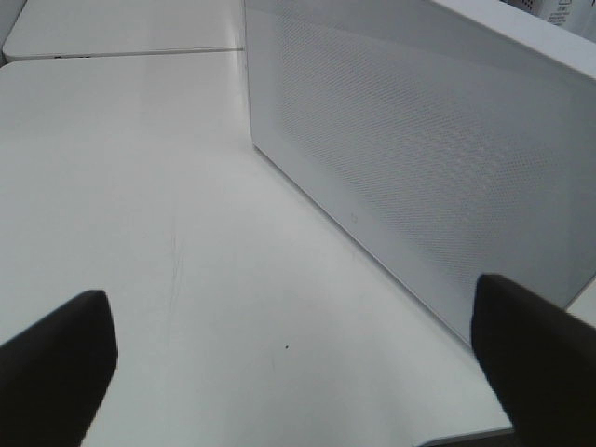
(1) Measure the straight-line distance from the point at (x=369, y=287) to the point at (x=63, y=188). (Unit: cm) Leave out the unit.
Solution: 34.3
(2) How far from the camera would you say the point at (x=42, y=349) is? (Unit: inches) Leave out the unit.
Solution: 3.5
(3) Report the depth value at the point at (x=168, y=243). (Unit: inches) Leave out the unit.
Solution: 18.0
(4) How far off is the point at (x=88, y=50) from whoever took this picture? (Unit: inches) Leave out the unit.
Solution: 27.4
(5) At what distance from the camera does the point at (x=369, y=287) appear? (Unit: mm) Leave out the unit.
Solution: 428
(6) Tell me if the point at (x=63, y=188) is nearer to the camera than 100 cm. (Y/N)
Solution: Y.
